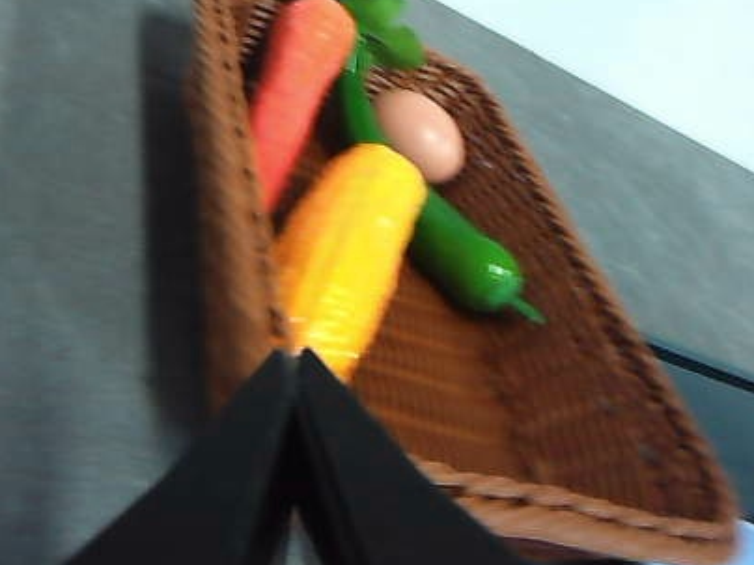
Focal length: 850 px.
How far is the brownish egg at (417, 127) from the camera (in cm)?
44.4
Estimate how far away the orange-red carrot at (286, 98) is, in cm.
37.3
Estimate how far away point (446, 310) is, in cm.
38.1
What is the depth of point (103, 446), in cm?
24.4
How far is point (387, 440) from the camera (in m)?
0.09
